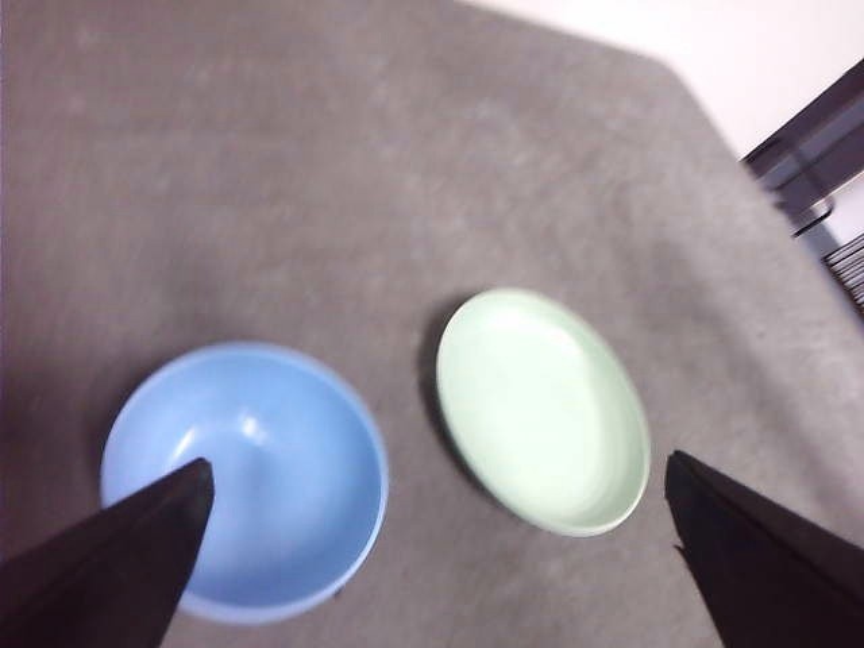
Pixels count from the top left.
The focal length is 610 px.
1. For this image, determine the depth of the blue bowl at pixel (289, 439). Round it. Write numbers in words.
fourteen inches
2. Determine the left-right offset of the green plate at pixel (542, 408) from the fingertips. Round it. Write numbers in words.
three inches right
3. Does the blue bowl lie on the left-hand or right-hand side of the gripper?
left
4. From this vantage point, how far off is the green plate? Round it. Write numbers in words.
nineteen inches
